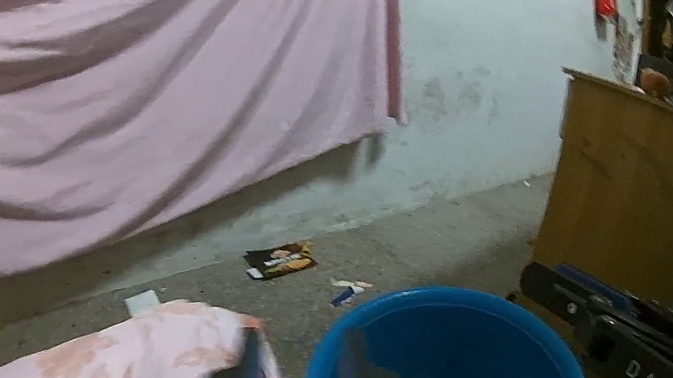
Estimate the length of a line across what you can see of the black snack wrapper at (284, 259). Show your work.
Physical span ≈ 21.7 cm
Edge pixels: (246, 267), (311, 255)
Apparent span = √((311 - 246)² + (267 - 255)²) = 66 px
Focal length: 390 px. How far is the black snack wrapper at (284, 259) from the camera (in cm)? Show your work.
Depth = focal length · physical span / apparent span = 390 · 21.7 / 66 = 128.2 cm
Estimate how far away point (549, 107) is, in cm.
170.0
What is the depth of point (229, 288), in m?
1.139
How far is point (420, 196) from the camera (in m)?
1.540
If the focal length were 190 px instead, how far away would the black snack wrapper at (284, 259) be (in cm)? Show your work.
Depth = focal length · physical span / apparent span = 190 · 21.7 / 66 = 62.5 cm
